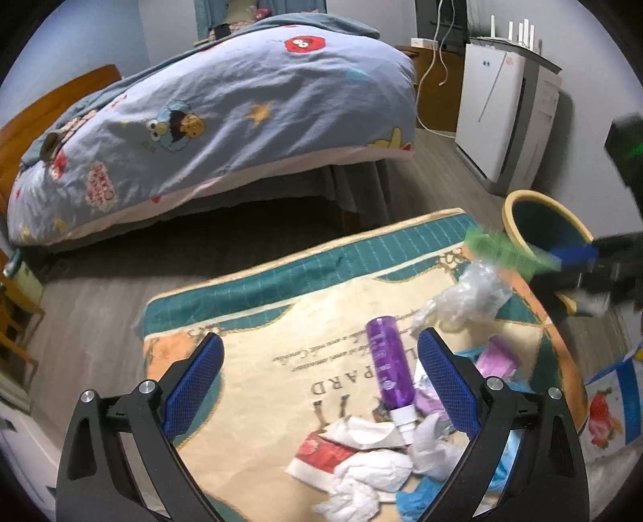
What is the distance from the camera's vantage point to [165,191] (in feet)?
1.55

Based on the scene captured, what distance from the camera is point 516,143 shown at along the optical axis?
1.921 feet

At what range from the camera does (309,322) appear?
26.8 centimetres

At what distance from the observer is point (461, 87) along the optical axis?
90.6 cm

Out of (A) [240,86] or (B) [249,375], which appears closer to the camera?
(B) [249,375]

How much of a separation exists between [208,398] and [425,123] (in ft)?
4.95

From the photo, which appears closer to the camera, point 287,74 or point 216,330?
point 216,330

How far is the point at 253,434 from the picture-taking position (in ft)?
0.63

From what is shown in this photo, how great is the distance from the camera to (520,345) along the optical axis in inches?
8.37

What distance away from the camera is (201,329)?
10.54 inches

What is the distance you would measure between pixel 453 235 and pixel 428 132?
1158 mm

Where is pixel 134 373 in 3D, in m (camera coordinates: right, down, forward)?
(-0.474, 0.273, 0.445)

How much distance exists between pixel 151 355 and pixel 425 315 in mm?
338

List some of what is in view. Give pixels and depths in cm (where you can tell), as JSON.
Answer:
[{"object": "white air purifier", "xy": [498, 113], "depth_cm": 57.2}, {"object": "strawberry-print bag", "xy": [603, 410]}, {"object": "purple spray bottle", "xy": [388, 370], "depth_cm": 20.6}, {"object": "box", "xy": [506, 247], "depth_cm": 13.7}, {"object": "blue cartoon duvet", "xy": [241, 109], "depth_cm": 37.4}]

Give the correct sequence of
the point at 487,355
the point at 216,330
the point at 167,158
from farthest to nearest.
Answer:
the point at 167,158 > the point at 216,330 > the point at 487,355

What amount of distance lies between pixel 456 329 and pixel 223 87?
0.55m

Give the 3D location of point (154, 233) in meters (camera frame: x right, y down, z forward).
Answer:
(-0.622, -0.120, 0.764)

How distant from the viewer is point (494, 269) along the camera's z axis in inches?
9.42
